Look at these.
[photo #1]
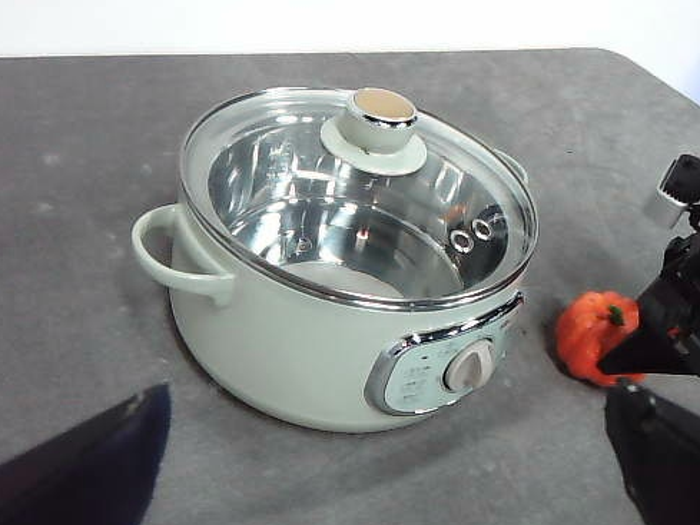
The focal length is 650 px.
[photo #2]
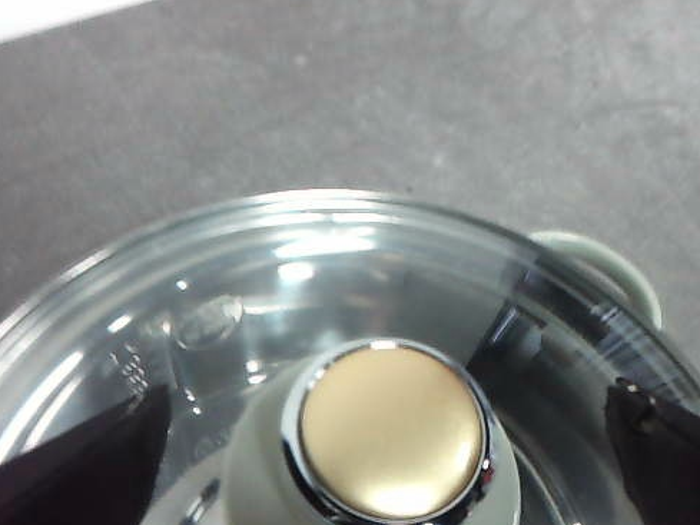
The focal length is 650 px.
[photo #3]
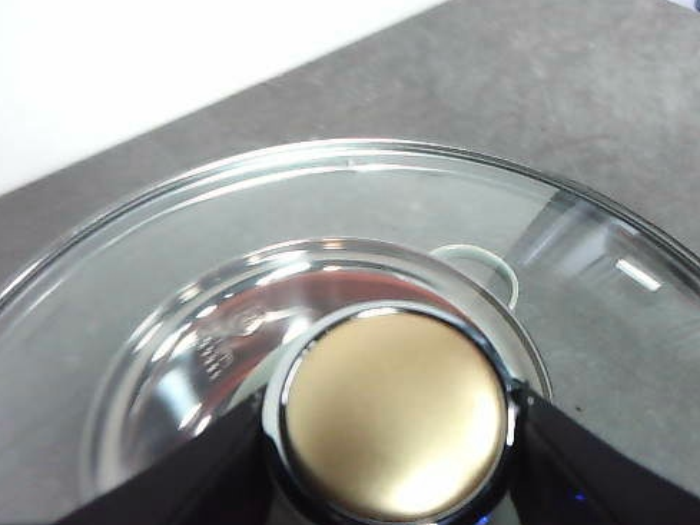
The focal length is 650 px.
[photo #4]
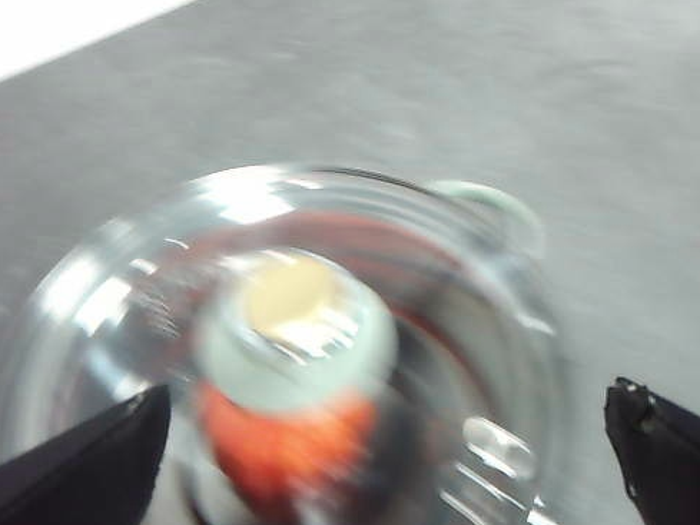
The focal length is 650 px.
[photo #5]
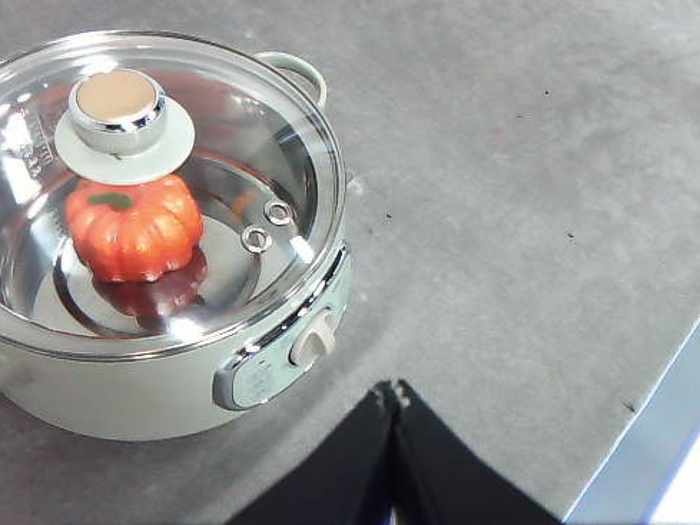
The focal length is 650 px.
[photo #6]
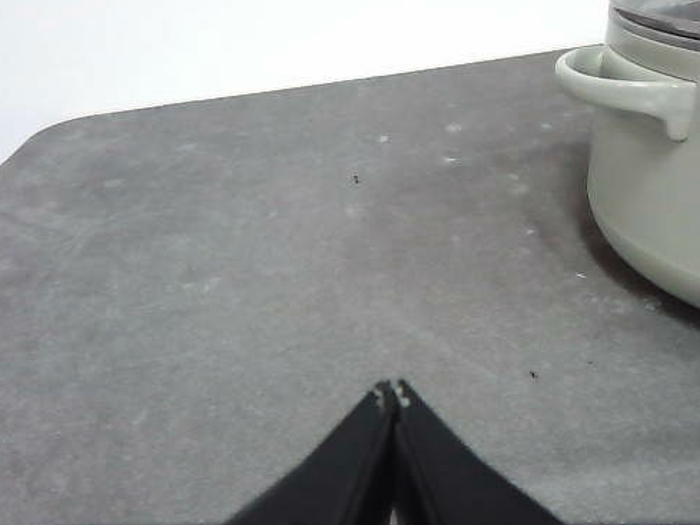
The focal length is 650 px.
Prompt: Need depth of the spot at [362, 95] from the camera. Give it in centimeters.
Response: 71.5 centimetres

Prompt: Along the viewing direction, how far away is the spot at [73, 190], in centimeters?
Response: 58.7 centimetres

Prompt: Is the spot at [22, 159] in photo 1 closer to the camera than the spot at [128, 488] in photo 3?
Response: no

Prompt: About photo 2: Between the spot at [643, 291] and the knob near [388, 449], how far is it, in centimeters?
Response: 16.9 centimetres

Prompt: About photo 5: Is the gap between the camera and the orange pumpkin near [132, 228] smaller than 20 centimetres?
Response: no

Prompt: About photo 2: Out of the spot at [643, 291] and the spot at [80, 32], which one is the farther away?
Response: the spot at [80, 32]

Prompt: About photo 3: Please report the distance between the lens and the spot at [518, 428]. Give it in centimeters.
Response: 11.1 centimetres

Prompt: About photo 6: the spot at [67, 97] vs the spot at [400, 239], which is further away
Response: the spot at [67, 97]

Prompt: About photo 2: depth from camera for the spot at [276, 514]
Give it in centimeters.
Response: 15.2 centimetres

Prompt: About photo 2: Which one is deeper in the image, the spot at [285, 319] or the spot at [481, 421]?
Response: the spot at [285, 319]

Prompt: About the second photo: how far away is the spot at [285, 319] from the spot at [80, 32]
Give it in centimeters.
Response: 40.9 centimetres

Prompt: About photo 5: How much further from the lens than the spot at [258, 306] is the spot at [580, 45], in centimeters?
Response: 36.7 centimetres

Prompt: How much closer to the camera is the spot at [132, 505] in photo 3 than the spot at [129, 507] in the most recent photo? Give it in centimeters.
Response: 18.9 centimetres

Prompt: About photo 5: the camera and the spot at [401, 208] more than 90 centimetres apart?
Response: no

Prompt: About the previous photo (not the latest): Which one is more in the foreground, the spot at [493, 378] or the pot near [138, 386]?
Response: the pot near [138, 386]

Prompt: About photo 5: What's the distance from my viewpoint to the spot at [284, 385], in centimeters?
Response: 40.9 centimetres

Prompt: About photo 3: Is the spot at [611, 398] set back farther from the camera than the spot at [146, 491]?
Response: yes

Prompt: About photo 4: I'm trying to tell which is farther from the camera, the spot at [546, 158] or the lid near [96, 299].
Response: the spot at [546, 158]

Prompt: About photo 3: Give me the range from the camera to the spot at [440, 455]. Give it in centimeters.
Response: 9.8 centimetres

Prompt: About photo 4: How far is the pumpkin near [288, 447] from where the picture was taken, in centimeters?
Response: 29.3 centimetres

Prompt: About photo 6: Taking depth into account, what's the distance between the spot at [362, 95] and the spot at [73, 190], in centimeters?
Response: 30.9 centimetres

